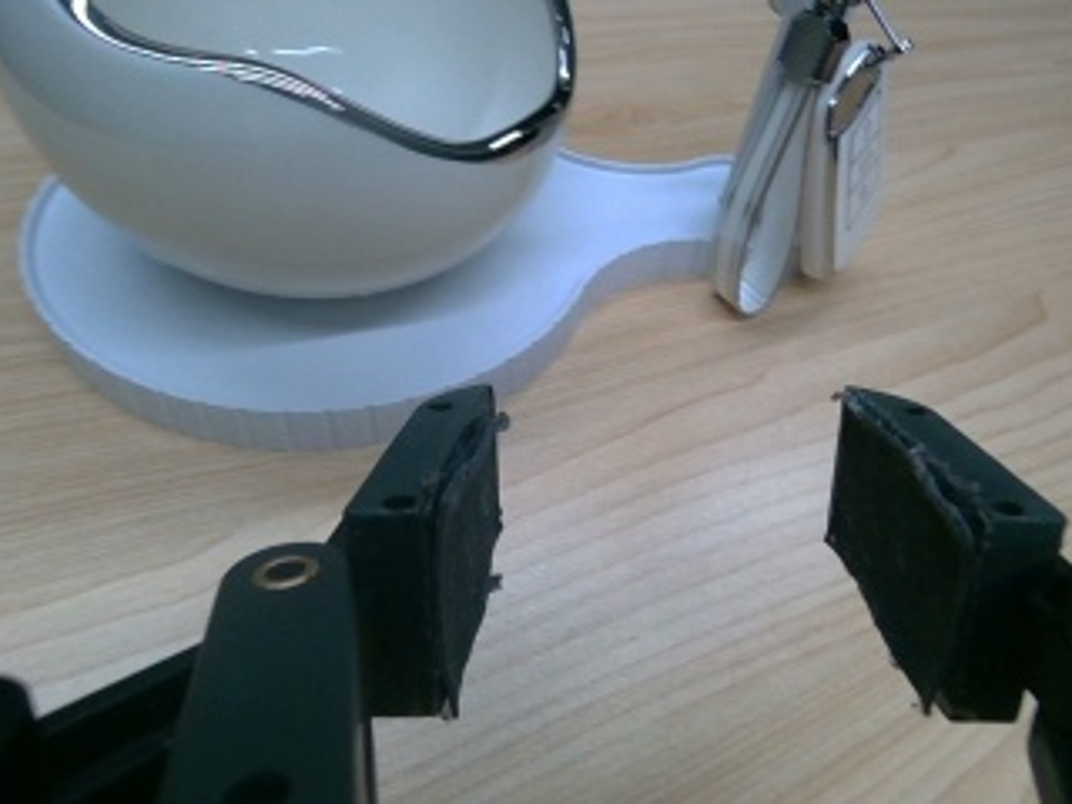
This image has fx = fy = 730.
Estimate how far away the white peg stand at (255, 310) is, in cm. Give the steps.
Actual span ~ 16.0 cm
Opposite edges: (44, 320), (616, 294)
Span in pixels = sqrt((616 - 44)**2 + (320 - 294)**2) = 573 px
Depth = focal length * actual span / span in pixels = 730 * 16.0 / 573 = 20.4 cm
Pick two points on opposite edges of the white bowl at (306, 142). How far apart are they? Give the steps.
Actual span ~ 11.2 cm
Opposite edges: (38, 149), (554, 149)
Span in pixels = 554 - 38 = 516 px
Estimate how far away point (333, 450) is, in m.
0.191
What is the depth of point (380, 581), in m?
0.073
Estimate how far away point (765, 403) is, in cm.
22.4
